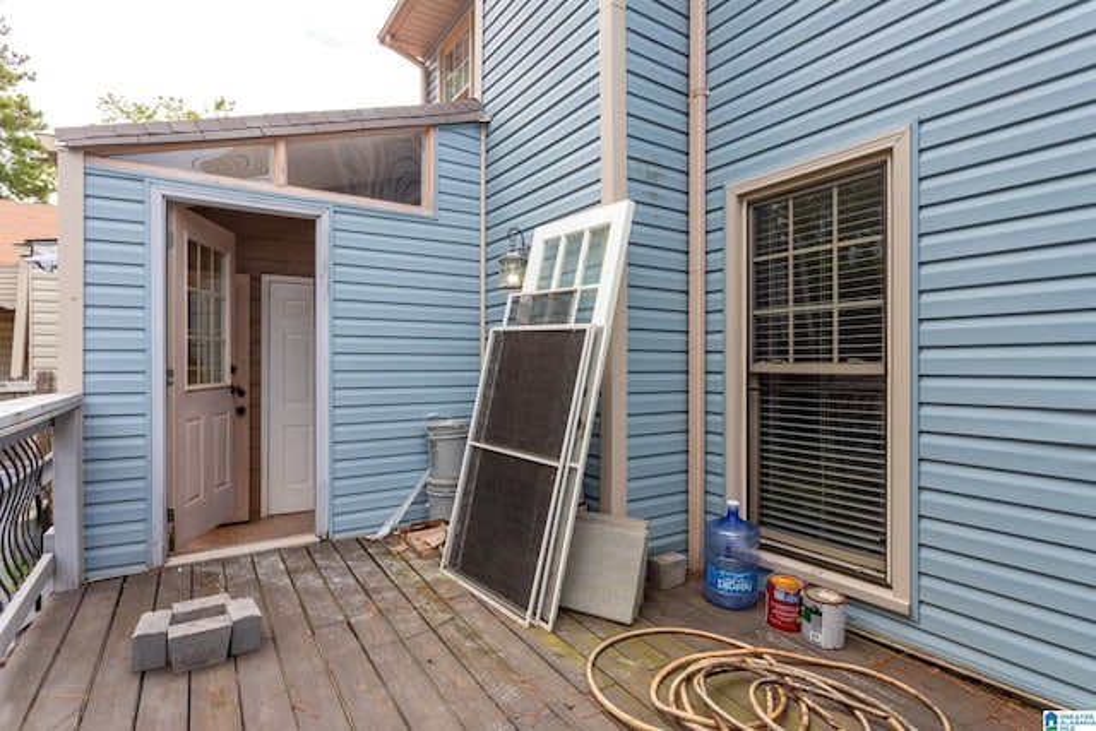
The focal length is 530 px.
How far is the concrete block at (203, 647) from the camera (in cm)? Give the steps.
Endpoints: (167, 644), (229, 644)
Actual span ≈ 23.4 cm
Span in pixels = 229 − 167 = 62 px
Depth = focal length × actual span / span in pixels = 530 × 23.4 / 62 = 200.0 cm
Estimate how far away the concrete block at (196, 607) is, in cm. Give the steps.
Endpoints: (171, 611), (230, 599)
Actual span ≈ 24.8 cm
Span in pixels = √((230 − 171)² + (611 − 599)²) = 60 px
Depth = focal length × actual span / span in pixels = 530 × 24.8 / 60 = 219.1 cm
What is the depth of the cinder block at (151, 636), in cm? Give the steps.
Endpoints: (152, 610), (147, 671)
Actual span ≈ 22.5 cm
Span in pixels = √((152 − 147)² + (671 − 610)²) = 61 px
Depth = focal length × actual span / span in pixels = 530 × 22.5 / 61 = 195.5 cm
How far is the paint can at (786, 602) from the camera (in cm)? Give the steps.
Endpoints: (785, 574), (783, 631)
Actual span ≈ 25.4 cm
Span in pixels = √((785 − 783)² + (631 − 574)²) = 57 px
Depth = focal length × actual span / span in pixels = 530 × 25.4 / 57 = 236.2 cm
